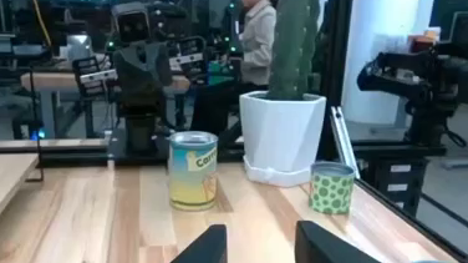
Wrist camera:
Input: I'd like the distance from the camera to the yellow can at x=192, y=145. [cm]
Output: Around 53.8 centimetres.
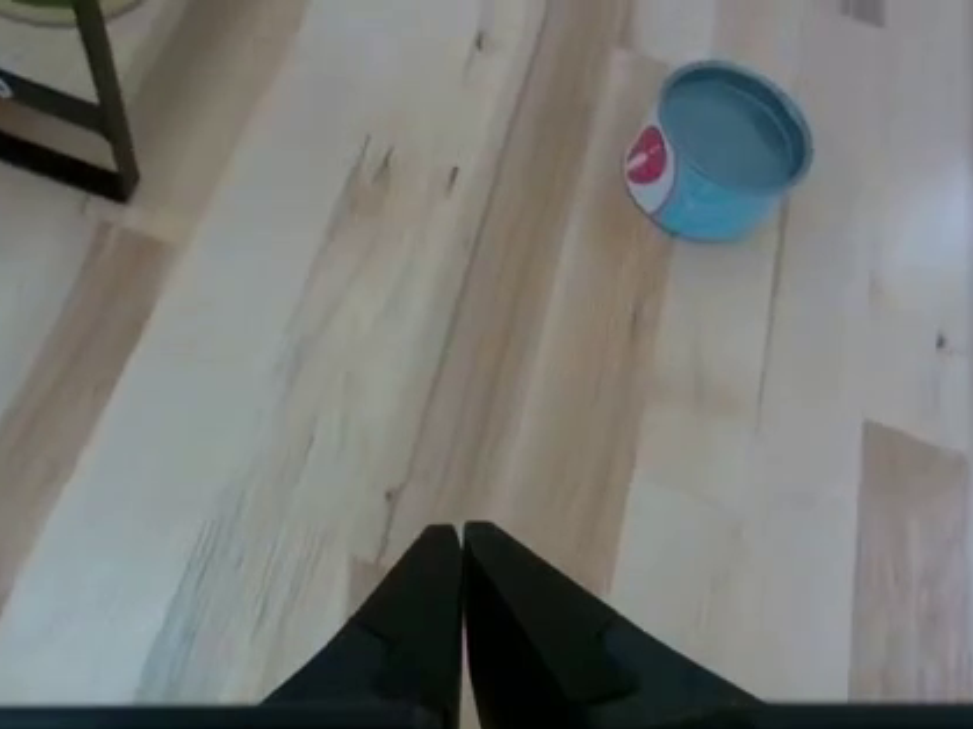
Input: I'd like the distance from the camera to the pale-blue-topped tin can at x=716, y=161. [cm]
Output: Around 28.9 centimetres.
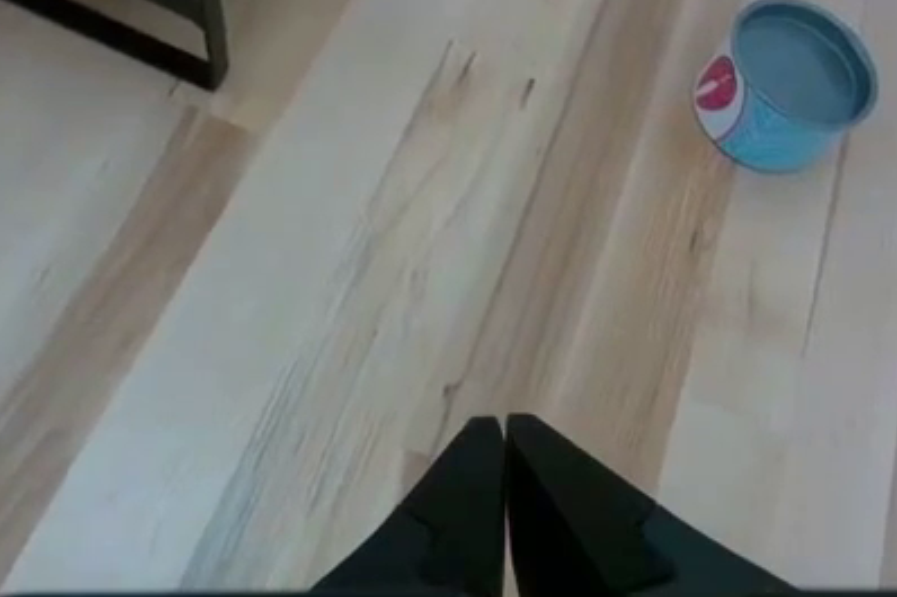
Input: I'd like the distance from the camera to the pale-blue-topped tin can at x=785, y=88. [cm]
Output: Around 29.3 centimetres.
